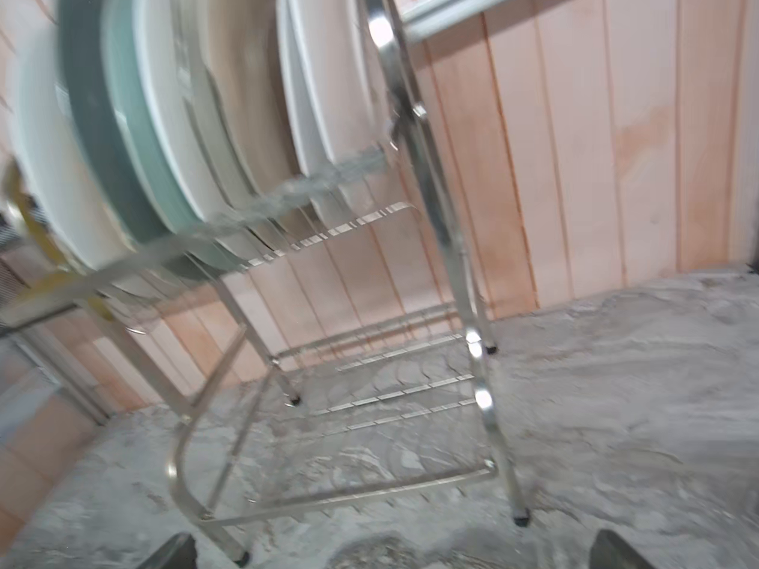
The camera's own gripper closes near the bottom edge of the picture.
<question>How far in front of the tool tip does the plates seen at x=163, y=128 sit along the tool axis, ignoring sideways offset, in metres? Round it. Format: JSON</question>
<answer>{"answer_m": 0.19}</answer>
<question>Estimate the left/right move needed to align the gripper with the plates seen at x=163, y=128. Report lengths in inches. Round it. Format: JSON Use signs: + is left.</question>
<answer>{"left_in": 5}</answer>
